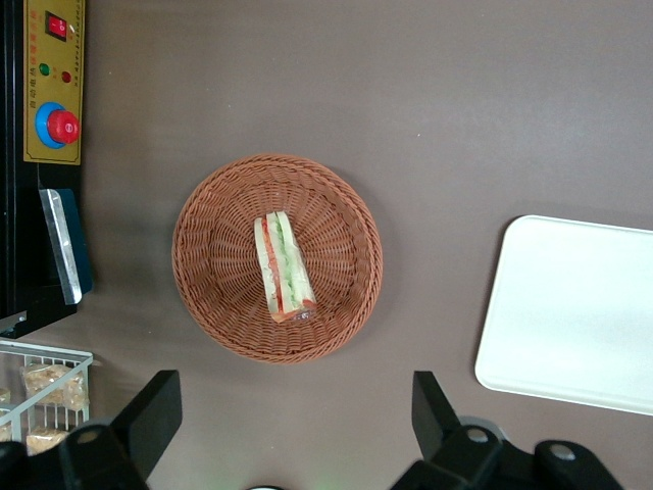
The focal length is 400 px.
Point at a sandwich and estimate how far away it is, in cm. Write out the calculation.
Position in the image: (283, 267)
Opposite edges: (261, 273), (302, 260)
Apparent size = sqrt((302 - 261)^2 + (273 - 260)^2) = 43 px
True size: about 5.4 cm
Depth = focal length * true size / apparent size = 400 * 5.4 / 43 = 50.2 cm
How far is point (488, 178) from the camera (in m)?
0.538
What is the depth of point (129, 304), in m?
0.634
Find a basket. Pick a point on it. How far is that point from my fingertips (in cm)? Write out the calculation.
Where the fingertips would meet: pixel (299, 377), depth: about 16.3 cm
Basket: pixel (215, 295), depth: about 59.6 cm
Forward = object depth - fingertip depth = 59.6 - 16.3 = 43.3 cm
Right of the fingertips: about -15.9 cm
Down from the fingertips: about 1.6 cm
Total distance = sqrt(forward^2 + right^2 + down^2) = sqrt(43.3^2 + (-15.9)^2 + 1.6^2) = 46.2 cm
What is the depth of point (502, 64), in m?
0.508
